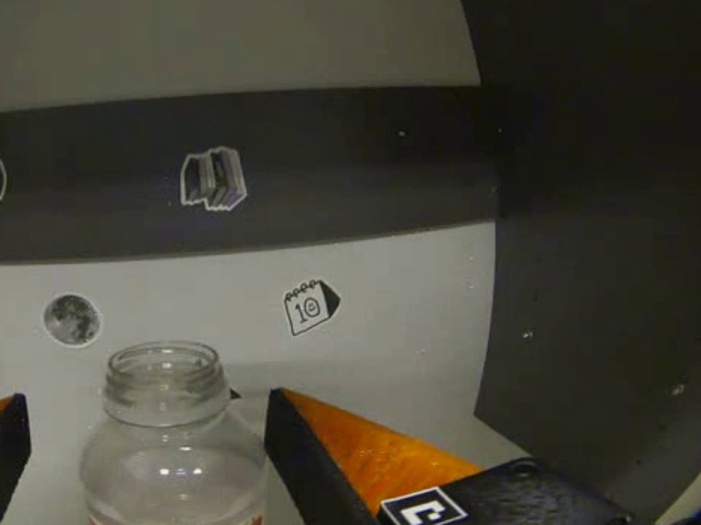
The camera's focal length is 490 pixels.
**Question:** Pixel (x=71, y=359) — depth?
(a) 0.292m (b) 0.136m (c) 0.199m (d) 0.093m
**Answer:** (a) 0.292m

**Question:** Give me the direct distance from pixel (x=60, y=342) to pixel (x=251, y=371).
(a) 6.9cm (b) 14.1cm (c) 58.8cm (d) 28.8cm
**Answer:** (b) 14.1cm

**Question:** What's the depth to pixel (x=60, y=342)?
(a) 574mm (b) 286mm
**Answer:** (b) 286mm

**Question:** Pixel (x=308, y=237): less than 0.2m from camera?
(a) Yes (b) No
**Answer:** (b) No

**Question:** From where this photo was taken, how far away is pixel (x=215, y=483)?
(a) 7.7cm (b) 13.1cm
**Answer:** (b) 13.1cm

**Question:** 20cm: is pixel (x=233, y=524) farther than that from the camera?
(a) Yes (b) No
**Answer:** (b) No

